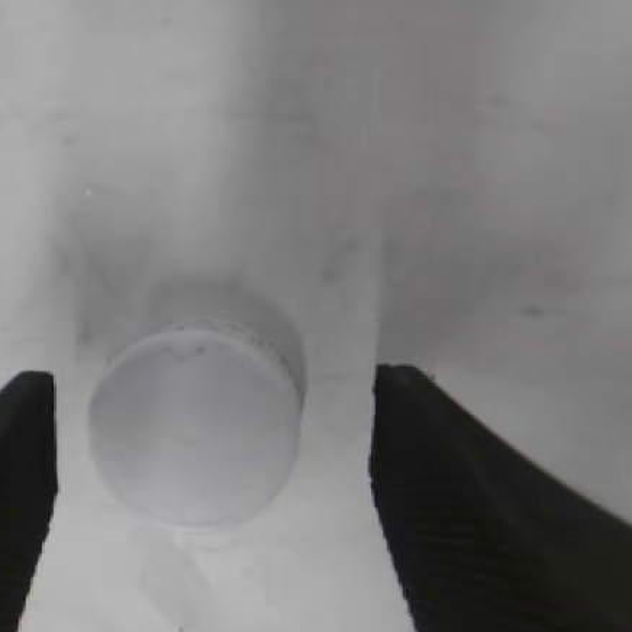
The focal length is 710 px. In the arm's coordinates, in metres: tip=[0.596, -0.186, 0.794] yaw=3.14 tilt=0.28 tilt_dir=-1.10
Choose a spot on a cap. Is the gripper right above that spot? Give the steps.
Cap: at (196, 421)
Going straight down, the gripper lands at: (224, 392)
Error right in the picture ≈ -0.006 m
Error up in the picture ≈ -0.006 m
Picture right, in the arm's axes = (cos(yaw), sin(yaw)) = (cos(3.14), sin(3.14)) = (-1.000, 0.002)
Picture up, in the arm's axes = (-sin(yaw), cos(yaw)) = (-0.002, -1.000)
Move = error right · picture right + error up · picture up = -0.006 · (-1.000, 0.002) + (-0.006) · (-0.002, -1.000) = (0.006, 0.006) m
New position = tip + move = (0.596, -0.186) + (0.006, 0.006) = (0.602, -0.180) m
Length of the move = √(0.006² + 0.006²) = 0.008 m
Lined up (within 0.02 m)? 0.008 < 0.02, so yes
